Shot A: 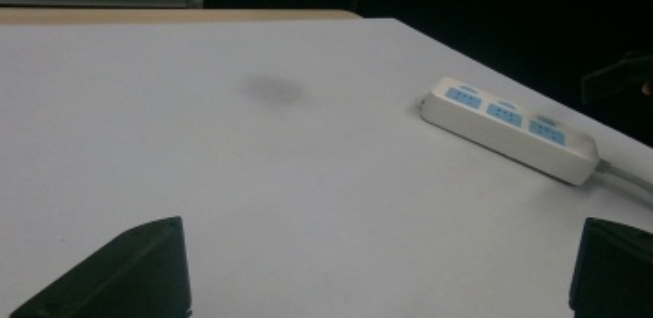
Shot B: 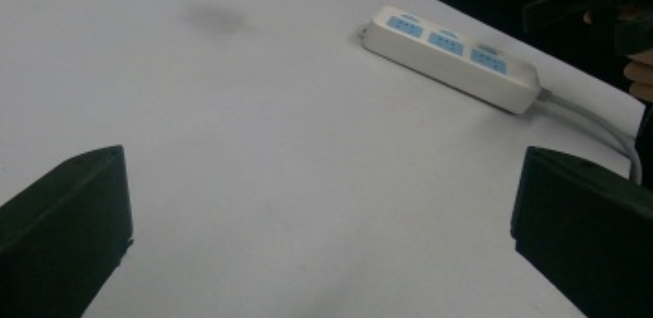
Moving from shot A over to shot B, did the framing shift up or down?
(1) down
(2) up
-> 1
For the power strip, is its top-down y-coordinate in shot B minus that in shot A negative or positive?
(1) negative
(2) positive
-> 1
